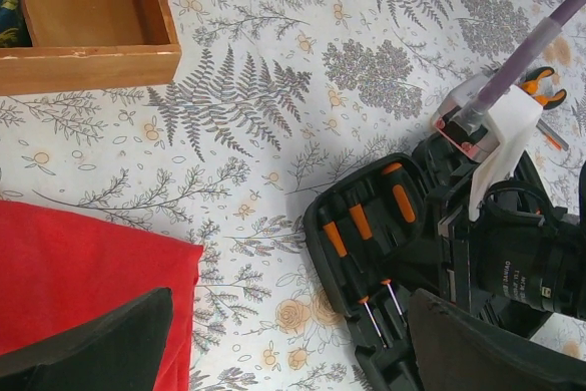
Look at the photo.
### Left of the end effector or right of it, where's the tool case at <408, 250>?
right

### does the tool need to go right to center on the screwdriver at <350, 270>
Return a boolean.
True

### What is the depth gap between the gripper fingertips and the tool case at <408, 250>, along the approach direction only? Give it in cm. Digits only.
12.6

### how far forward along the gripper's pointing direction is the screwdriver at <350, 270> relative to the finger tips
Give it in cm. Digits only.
12.1

